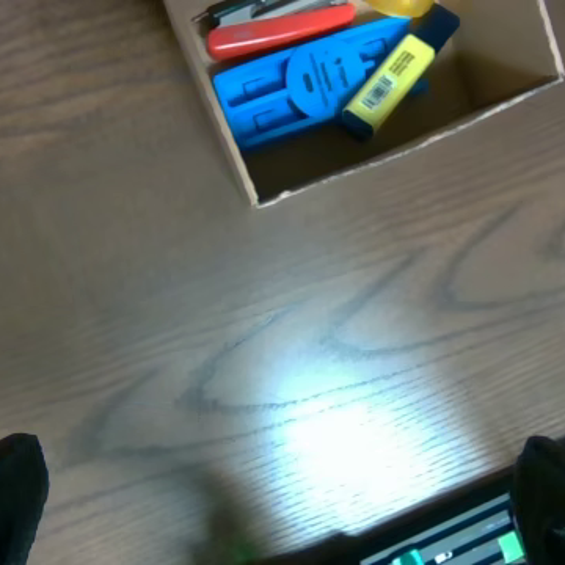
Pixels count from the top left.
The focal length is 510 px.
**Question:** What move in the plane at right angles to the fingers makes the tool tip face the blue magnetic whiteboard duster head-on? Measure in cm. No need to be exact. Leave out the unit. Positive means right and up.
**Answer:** 1, 4

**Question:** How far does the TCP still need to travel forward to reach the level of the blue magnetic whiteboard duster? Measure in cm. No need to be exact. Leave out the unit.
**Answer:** 29

